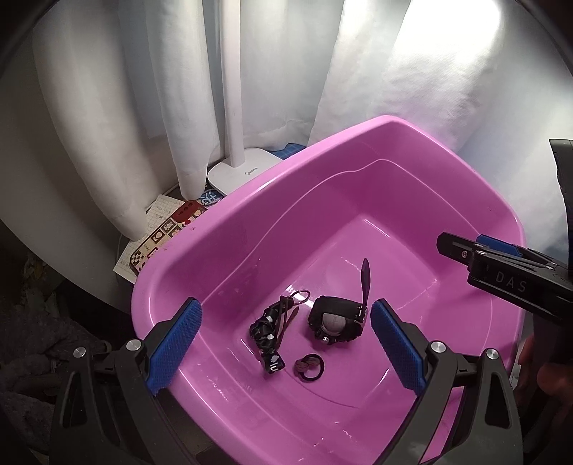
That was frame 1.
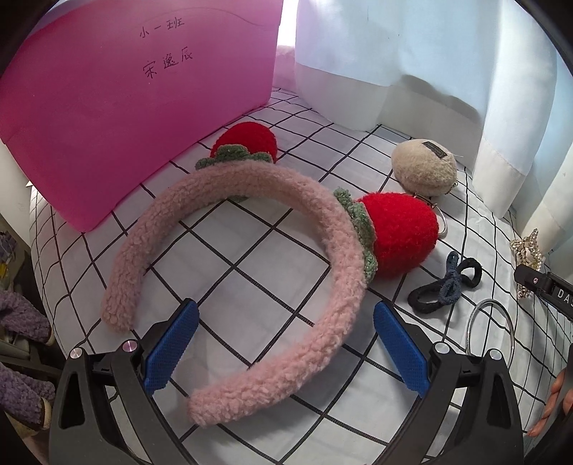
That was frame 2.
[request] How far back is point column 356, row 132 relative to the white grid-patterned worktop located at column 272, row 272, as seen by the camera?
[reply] 10.5 cm
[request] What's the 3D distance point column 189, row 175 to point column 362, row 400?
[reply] 17.7 cm
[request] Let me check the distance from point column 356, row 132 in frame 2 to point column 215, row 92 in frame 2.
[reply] 16.9 cm
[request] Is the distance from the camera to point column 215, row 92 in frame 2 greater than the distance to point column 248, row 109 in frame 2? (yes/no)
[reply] no
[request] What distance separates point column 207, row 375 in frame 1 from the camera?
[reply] 10.3 cm
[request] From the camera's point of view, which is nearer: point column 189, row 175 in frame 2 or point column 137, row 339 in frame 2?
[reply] point column 137, row 339 in frame 2
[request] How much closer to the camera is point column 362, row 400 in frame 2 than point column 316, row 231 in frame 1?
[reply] 18.3 cm
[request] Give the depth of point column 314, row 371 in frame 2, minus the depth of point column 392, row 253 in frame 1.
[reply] -25.5 cm
